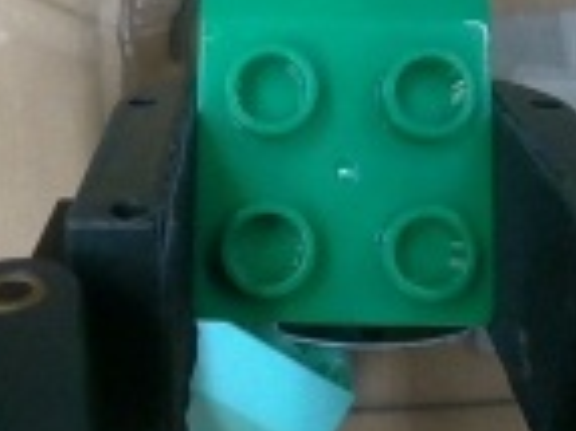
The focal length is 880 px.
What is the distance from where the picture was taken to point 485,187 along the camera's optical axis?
0.099 metres

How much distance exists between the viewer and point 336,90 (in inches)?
3.94

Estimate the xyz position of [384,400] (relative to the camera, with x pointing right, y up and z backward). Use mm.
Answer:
(20, -39, -195)

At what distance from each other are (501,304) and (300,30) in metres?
0.038

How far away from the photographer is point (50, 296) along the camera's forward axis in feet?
0.233

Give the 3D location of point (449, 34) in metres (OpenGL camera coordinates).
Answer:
(0.018, 0.021, -0.099)

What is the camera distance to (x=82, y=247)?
0.075 metres

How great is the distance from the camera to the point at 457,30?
0.099 meters

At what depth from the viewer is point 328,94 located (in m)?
0.100

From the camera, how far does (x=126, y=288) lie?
2.98 inches

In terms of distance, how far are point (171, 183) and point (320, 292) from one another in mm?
26

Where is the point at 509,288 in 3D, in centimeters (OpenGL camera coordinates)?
(2.3, -0.7, -9.4)

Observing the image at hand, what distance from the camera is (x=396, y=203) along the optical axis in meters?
0.100

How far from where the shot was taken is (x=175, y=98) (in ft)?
0.336
